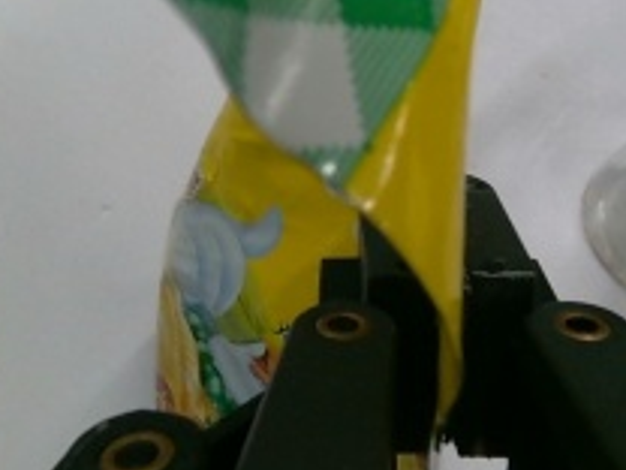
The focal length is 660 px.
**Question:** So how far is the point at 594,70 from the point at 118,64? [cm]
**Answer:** 23.0 cm

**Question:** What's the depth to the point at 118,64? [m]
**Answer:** 0.260 m

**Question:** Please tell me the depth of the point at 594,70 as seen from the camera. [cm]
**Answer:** 32.4 cm

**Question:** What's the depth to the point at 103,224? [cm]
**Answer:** 22.7 cm

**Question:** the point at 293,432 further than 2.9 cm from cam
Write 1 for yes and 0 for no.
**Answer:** 1

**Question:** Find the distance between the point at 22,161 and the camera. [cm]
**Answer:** 23.2 cm

